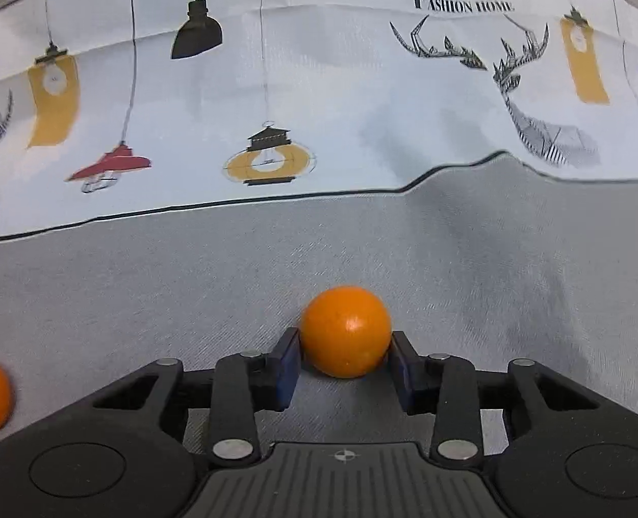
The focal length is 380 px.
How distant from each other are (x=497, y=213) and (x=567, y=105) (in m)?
0.236

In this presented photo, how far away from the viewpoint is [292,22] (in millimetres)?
321

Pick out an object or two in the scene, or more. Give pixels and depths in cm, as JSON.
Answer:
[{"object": "printed cloth", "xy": [350, 77], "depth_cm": 33.0}]

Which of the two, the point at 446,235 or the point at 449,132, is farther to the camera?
the point at 449,132

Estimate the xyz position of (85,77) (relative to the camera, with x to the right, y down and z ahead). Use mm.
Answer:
(-248, -186, 312)

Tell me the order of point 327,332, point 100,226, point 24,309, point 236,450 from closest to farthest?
1. point 236,450
2. point 327,332
3. point 24,309
4. point 100,226

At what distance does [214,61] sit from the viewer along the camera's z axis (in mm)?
321

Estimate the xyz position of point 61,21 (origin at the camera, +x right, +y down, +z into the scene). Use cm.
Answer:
(-27.6, -24.4, 27.3)

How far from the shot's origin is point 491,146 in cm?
23.7

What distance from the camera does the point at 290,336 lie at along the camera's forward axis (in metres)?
0.130

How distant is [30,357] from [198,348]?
10.3 cm

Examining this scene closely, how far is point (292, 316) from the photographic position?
0.586 ft

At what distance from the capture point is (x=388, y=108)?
0.993ft

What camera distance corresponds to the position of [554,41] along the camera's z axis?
12.76 inches

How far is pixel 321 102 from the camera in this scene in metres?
0.316

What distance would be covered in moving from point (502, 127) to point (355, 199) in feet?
0.437

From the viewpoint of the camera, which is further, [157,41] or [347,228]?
[157,41]

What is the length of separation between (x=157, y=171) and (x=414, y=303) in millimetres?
211
